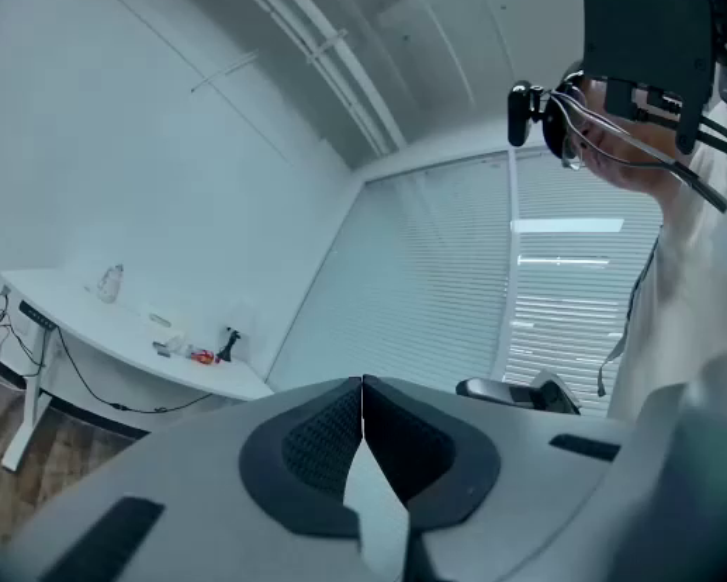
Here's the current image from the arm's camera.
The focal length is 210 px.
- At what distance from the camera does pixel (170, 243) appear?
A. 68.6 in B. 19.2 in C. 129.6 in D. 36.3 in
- D
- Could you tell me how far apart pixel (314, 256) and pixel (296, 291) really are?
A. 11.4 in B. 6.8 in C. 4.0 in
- A
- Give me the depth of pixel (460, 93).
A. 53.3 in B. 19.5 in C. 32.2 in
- A
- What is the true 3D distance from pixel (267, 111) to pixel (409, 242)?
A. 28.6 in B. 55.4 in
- B
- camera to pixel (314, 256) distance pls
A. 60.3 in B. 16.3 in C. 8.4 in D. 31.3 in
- A
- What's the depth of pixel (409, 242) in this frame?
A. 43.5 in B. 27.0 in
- A
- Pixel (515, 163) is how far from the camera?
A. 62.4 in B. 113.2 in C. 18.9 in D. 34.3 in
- D
